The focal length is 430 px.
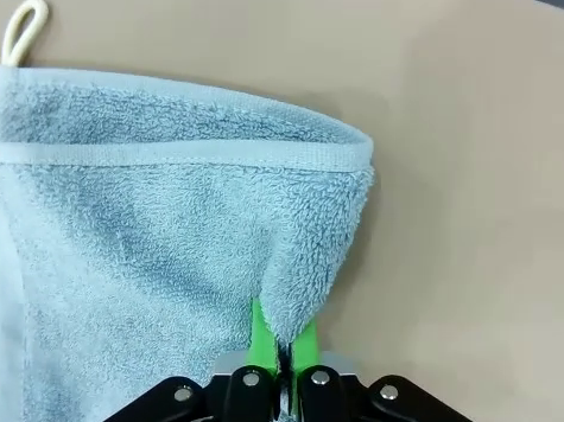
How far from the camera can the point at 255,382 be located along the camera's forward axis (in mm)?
107

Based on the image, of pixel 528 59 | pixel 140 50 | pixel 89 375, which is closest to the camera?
pixel 528 59

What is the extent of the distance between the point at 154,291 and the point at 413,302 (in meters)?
0.099

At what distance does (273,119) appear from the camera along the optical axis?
0.142 meters

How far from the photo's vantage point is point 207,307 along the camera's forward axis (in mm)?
159

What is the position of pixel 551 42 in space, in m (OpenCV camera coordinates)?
(0.097, -0.061, 0.125)

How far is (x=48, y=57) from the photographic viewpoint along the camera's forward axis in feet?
0.508

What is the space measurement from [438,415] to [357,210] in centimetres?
6.7

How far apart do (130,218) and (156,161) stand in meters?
0.025

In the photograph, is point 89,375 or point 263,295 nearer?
point 263,295

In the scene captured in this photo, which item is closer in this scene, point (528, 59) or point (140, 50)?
point (528, 59)

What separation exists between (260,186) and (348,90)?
0.044 m

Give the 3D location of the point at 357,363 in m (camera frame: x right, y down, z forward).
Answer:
(0.030, 0.060, 0.161)

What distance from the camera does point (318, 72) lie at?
14.2 centimetres

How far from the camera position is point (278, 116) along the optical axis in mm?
141

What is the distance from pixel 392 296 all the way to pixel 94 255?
0.117m

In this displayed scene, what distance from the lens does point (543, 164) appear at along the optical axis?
5.33 inches

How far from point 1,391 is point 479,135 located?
9.74 inches

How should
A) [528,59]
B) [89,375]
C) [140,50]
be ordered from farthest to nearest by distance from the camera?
[89,375] → [140,50] → [528,59]

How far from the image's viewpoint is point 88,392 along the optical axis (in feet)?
0.575

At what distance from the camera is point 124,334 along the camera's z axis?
167 millimetres

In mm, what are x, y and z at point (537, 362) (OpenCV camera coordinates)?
(108, 63, 151)

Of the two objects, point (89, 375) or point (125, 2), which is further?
point (89, 375)
